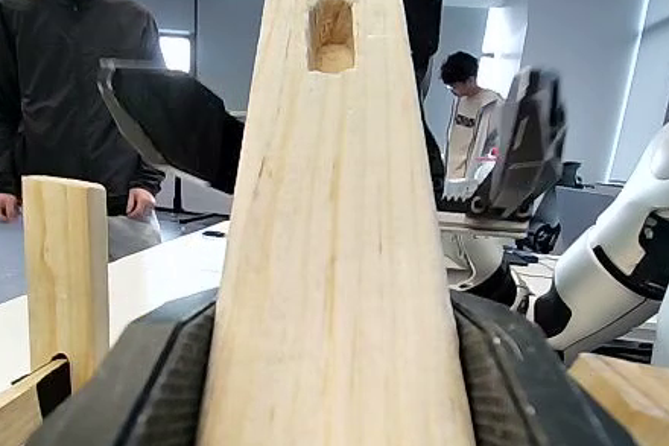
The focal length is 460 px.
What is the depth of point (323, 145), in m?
0.094
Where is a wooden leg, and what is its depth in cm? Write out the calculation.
Pixel: (64, 212)
Endpoints: (64, 179), (67, 357)
Span in pixels = √((67 − 64)² + (357 − 179)²) = 178 px
Real span ≈ 9.5 cm
Distance = focal length × real span ÷ span in pixels = 460 × 9.5 ÷ 178 = 24.6 cm
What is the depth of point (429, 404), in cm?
6.7
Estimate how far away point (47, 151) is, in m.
1.280
